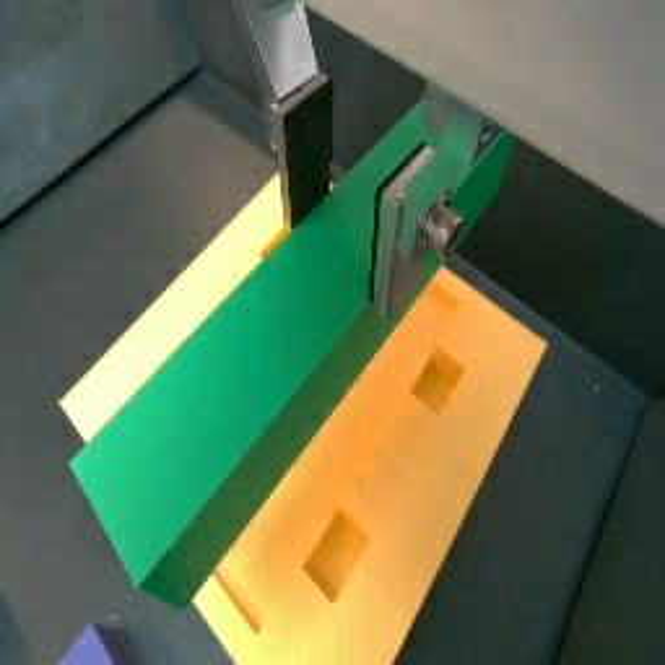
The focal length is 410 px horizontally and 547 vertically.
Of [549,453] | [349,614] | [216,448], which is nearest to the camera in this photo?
[216,448]

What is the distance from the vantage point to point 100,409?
10.25 inches

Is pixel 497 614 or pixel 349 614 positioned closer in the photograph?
pixel 349 614

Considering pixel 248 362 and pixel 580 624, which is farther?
pixel 580 624

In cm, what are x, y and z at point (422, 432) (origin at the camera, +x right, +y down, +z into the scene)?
(5.9, 4.6, 24.6)

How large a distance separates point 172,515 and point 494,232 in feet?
0.976

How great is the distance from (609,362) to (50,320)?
1.542 feet

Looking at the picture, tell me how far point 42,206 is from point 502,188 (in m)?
0.442

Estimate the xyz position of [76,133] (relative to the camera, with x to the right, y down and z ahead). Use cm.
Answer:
(-27.0, -16.2, 43.6)

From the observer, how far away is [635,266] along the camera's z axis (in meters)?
0.262

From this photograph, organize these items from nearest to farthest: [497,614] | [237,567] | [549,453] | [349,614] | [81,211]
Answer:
1. [349,614]
2. [237,567]
3. [497,614]
4. [549,453]
5. [81,211]

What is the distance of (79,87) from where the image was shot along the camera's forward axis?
17.19 inches

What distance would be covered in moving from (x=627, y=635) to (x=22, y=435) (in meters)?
0.418

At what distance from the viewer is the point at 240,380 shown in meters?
0.124

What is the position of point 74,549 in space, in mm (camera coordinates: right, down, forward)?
(-174, 113, 278)

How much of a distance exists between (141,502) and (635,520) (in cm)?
28.9

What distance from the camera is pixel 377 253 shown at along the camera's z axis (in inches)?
4.60

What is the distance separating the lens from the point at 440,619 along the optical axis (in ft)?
0.831

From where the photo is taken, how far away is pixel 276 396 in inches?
4.80

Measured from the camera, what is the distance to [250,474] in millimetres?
123

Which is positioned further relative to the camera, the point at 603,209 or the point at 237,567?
the point at 603,209

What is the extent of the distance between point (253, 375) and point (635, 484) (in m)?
0.277

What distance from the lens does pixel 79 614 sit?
0.262 meters
